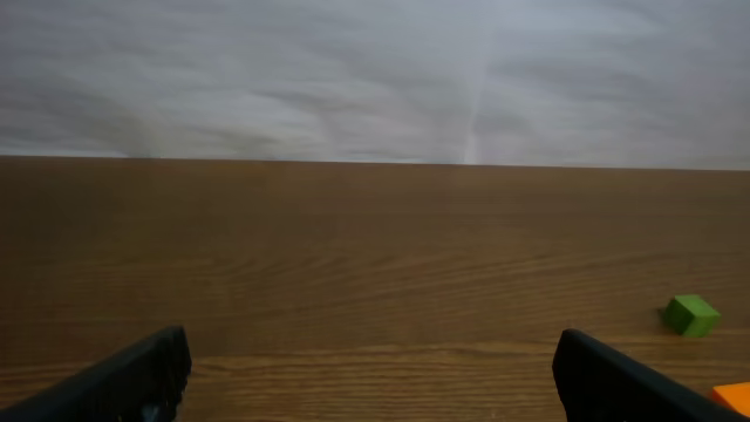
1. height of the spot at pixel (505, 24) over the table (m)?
Its height is 0.223m.
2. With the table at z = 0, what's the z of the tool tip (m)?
The drop is 0.174m.
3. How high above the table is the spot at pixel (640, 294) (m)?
It's 0.000m up.
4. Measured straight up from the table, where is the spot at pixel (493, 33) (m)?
It's 0.210m up.
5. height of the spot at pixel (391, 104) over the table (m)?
It's 0.098m up.
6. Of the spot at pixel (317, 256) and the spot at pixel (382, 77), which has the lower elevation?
The spot at pixel (317, 256) is lower.
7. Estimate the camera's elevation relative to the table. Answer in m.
It's 0.254m up.
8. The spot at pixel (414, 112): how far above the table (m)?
It's 0.086m up.
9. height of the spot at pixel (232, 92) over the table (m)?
Its height is 0.105m.
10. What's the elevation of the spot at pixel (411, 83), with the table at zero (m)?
Its height is 0.131m.
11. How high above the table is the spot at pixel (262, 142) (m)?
It's 0.028m up.
